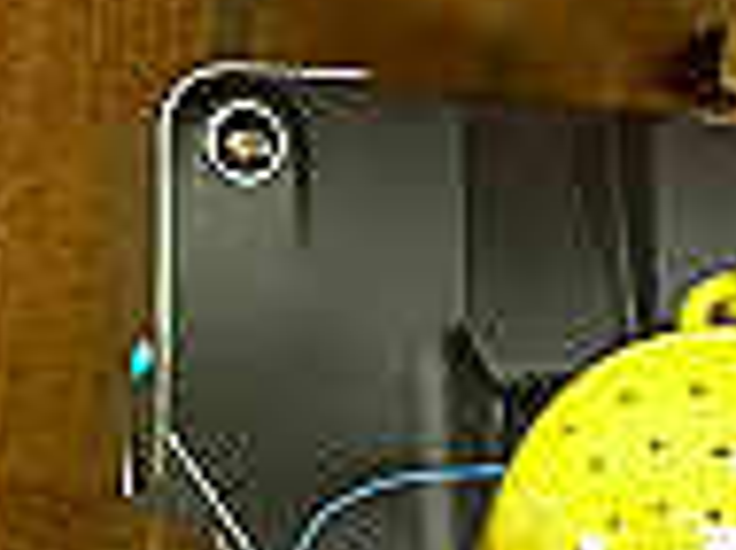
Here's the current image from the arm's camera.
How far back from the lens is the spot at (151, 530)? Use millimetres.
about 746 millimetres
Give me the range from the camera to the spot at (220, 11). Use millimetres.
about 743 millimetres
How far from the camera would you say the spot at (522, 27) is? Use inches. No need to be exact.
about 35 inches
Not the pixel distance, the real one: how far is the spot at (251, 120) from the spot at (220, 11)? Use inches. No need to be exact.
about 13 inches
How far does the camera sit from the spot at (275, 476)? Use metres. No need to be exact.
about 0.47 metres
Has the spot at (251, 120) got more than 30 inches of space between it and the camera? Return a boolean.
false
